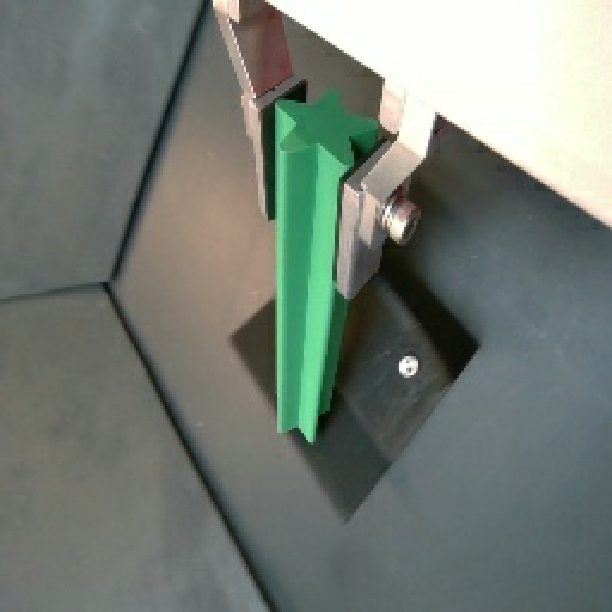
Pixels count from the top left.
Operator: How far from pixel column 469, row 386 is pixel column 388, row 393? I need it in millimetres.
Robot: 47
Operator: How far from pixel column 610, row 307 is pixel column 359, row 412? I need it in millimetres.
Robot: 139
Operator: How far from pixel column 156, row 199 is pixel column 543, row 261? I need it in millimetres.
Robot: 317
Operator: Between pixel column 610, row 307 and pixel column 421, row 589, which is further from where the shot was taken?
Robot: pixel column 421, row 589
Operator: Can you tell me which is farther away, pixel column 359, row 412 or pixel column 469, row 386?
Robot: pixel column 359, row 412
